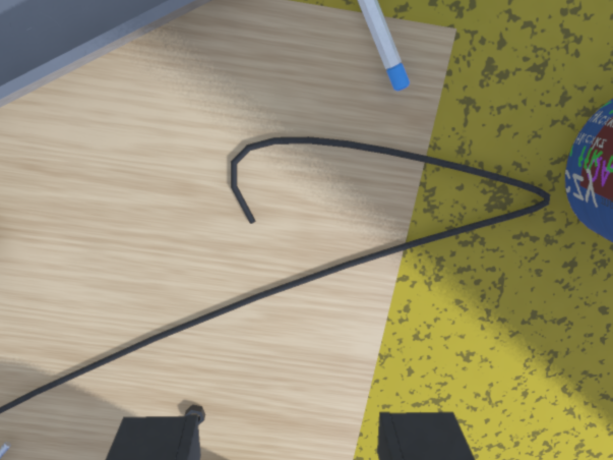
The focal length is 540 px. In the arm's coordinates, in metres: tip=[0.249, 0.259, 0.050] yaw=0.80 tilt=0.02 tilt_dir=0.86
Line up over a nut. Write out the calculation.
Nut: at (196, 410)
Where the gripper would land: (281, 224)
Offset right in the picture ≈ -0.047 m
Offset up in the picture ≈ -0.103 m
Picture right, in the arm's axes = (cos(yaw), sin(yaw)) = (cos(0.80), sin(0.80)) = (0.697, 0.717)
Picture up, in the arm's axes = (-sin(yaw), cos(yaw)) = (-0.717, 0.697)
Move = offset right * picture right + offset up * picture up = -0.047 * (0.697, 0.717) + (-0.103) * (-0.717, 0.697) = (0.041, -0.105) m
Goal = tip + move = (0.249, 0.259) + (0.041, -0.105) = (0.290, 0.154) m
Distance to move = sqrt(0.041^2 + (-0.105)^2) = 0.113 m
Lined up before the move (within 0.02 m)? 0.113 >= 0.02, so no
